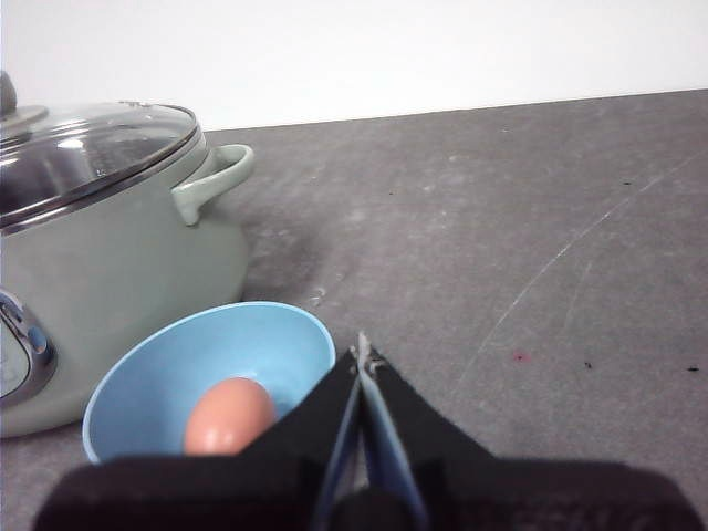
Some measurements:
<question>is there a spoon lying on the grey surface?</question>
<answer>no, no spoon there</answer>
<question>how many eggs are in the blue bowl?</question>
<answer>just one</answer>
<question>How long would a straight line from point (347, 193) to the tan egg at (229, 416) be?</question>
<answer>34.8 cm.</answer>
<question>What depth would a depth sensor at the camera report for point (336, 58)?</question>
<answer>75.8 cm.</answer>
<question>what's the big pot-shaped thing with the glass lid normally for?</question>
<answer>cooking food</answer>
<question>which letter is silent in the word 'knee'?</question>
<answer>The k is silent in 'knee'.</answer>
